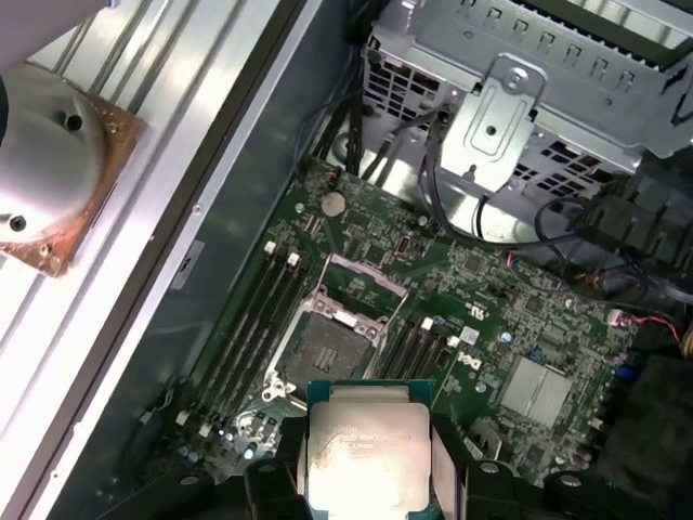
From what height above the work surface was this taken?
Roughly 36.3 cm.
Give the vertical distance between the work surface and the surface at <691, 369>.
Roughly 7.7 cm.
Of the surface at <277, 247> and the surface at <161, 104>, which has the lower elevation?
The surface at <161, 104>.
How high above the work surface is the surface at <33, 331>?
Roughly 0.0 cm.
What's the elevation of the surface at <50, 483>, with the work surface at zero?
Roughly 16.6 cm.
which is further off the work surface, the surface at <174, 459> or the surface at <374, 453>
The surface at <374, 453>.
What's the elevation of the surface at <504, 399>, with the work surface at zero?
Roughly 2.4 cm.
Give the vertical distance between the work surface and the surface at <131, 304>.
Roughly 16.7 cm.
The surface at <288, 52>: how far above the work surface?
Roughly 16.6 cm.
